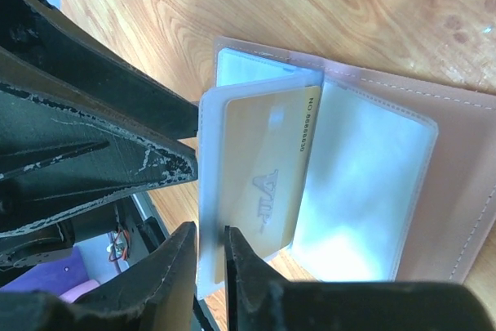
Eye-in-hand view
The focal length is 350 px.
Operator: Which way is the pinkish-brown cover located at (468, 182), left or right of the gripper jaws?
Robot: Right, I think.
